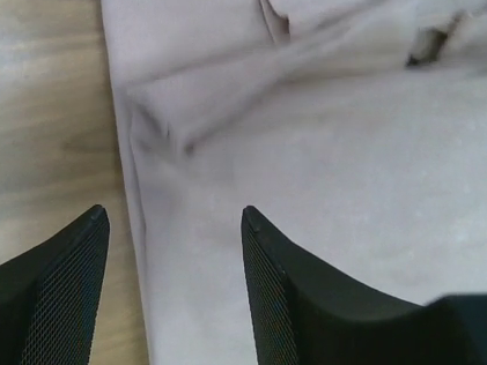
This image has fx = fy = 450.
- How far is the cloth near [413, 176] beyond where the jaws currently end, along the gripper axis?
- 0.061 meters
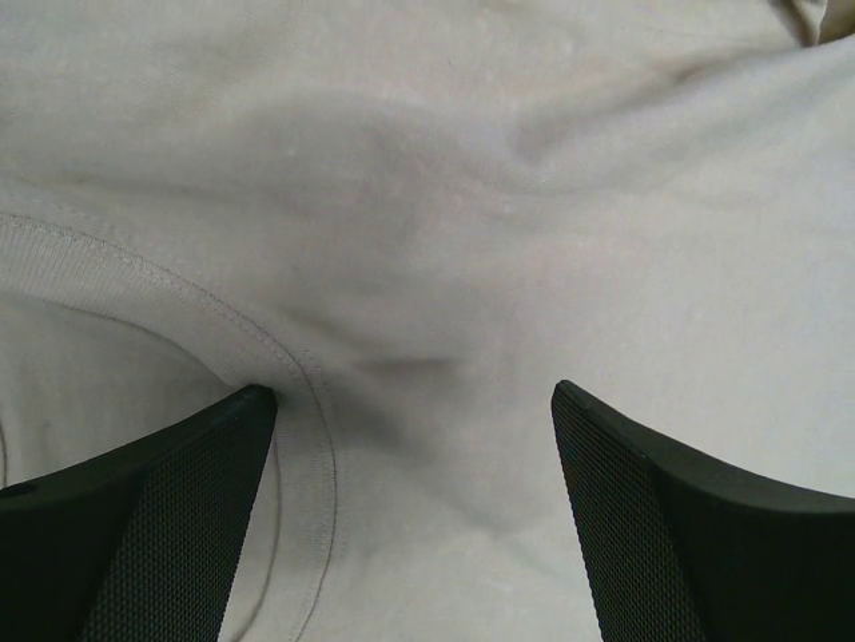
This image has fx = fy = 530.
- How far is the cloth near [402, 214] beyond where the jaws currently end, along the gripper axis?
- 0.043 meters
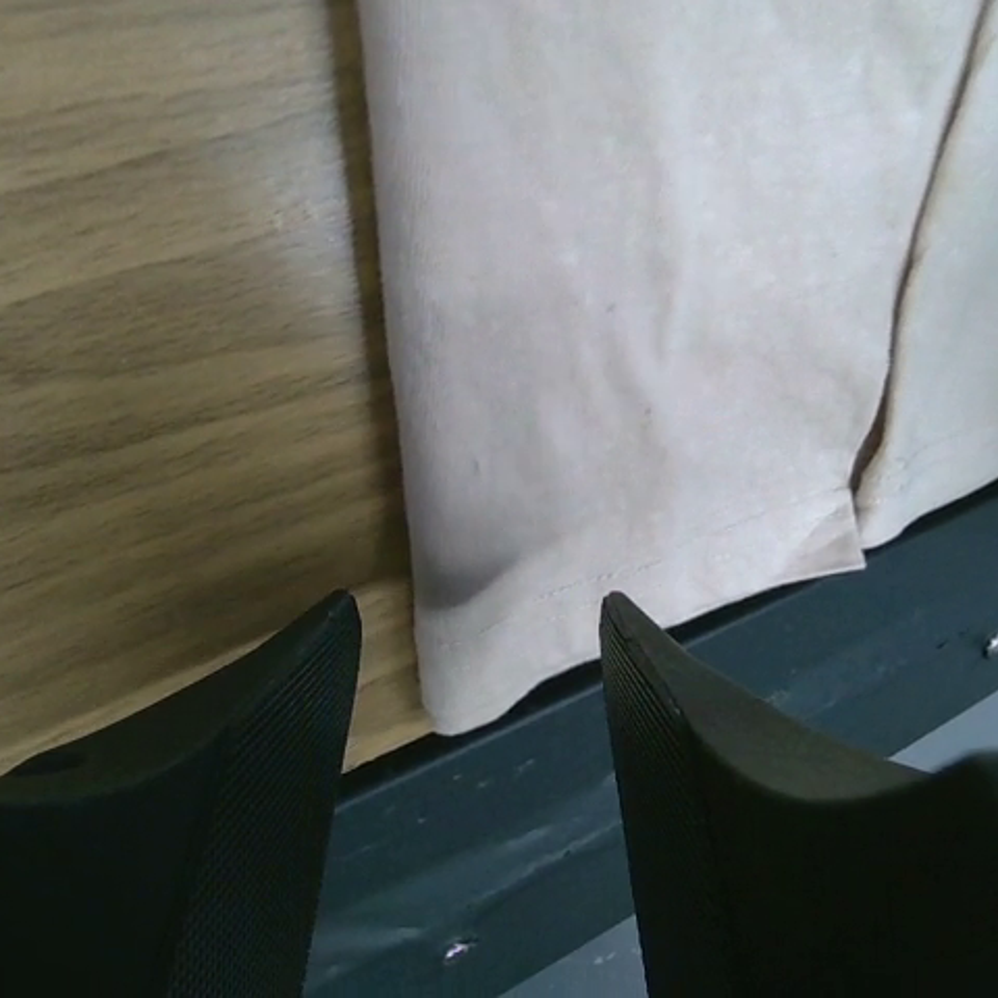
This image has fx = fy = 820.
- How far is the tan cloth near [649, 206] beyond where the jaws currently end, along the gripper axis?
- 0.053 meters
